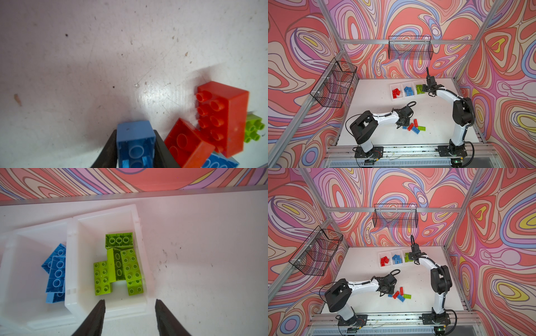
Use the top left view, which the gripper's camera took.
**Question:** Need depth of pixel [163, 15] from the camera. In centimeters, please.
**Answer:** About 7.7 centimeters.

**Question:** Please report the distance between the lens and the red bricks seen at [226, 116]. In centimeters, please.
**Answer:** About 8.0 centimeters.

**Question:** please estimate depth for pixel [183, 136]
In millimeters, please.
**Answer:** About 94 millimeters.

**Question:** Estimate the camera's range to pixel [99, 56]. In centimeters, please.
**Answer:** About 7.7 centimeters.

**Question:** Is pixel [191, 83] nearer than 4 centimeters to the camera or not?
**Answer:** No.

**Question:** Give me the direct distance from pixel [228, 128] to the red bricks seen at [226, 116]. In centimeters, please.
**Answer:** About 1.1 centimeters.

